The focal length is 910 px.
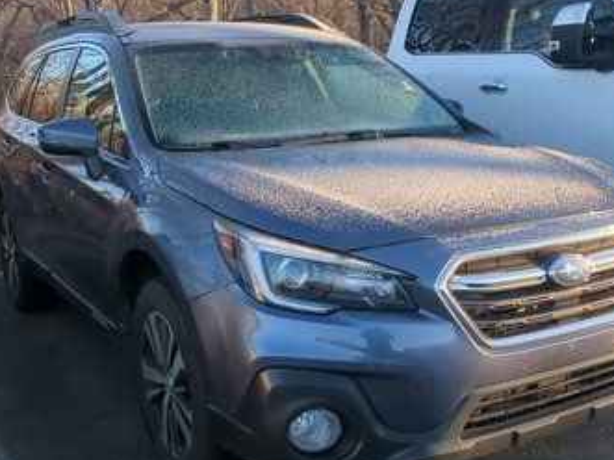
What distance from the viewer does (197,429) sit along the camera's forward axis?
3.19 metres

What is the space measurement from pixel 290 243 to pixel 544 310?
2.87ft

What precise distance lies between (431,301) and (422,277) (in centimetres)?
8

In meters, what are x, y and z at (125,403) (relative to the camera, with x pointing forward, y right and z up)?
(4.45, -0.88, -0.84)

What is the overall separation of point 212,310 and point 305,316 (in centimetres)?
34

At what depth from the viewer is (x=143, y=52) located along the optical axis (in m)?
4.35

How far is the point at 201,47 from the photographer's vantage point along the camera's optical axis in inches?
175

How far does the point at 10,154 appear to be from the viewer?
570 cm

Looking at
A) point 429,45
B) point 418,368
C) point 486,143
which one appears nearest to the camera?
point 418,368

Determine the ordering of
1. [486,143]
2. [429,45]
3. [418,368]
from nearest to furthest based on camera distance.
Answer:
[418,368] → [486,143] → [429,45]

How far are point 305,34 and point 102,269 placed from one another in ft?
5.79

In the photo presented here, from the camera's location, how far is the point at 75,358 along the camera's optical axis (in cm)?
514

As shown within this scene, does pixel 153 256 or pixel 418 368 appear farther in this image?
pixel 153 256

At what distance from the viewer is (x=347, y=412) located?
2.84 metres

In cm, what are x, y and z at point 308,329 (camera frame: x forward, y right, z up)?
(284, 1, -31)

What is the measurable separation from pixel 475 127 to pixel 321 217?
1750 mm

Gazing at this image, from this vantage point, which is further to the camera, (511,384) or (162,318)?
(162,318)

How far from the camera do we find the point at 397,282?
2859mm

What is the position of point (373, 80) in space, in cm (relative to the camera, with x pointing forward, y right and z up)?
(468, 34, 76)

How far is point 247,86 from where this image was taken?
430cm

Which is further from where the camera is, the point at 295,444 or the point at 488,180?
the point at 488,180

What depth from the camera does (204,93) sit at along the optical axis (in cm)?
416

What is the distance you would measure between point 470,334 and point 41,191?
291 cm
